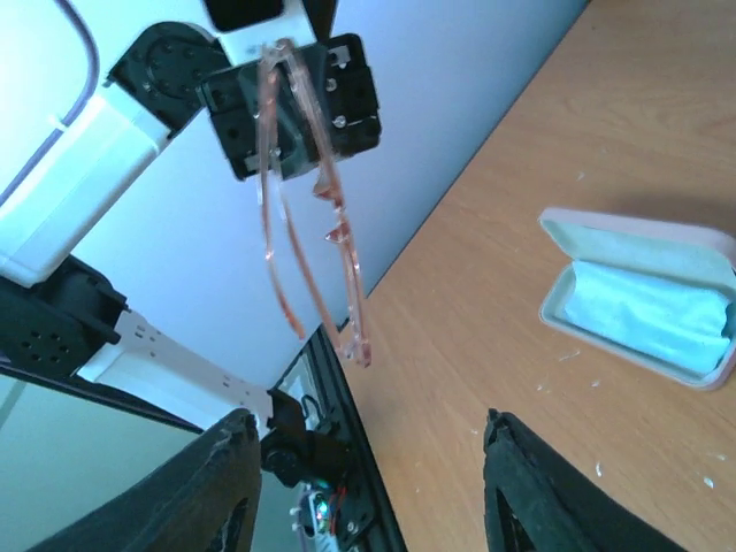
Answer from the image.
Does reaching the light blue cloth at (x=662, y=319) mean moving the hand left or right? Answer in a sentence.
To grasp the light blue cloth, the jaws have to slide right.
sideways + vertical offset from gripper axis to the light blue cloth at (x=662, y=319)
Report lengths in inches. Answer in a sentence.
The alignment correction needed for the light blue cloth at (x=662, y=319) in the gripper frame is 9.0 in right and 4.8 in down.
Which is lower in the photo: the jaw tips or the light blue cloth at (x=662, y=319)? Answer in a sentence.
The jaw tips are lower in the photo.
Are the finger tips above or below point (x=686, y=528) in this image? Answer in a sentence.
In the image, the finger tips are above point (x=686, y=528).
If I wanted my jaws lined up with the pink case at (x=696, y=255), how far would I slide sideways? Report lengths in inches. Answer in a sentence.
In the left-right direction, the pink case is displaced from the claw by 8.4 in right.
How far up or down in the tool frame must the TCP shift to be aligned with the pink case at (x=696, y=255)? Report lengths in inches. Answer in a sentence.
The TCP, moving up or down in the tool frame to center on the pink case at (x=696, y=255), needs to go 2.1 in down.
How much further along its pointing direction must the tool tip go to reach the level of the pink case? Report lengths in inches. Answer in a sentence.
Along the gripper's pointing direction, the pink case lies ahead of the fingertips by 7.9 in.
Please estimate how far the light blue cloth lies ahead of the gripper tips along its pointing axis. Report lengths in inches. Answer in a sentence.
The forward distance from the fingertips along the approach axis to the light blue cloth is 9.0 in.
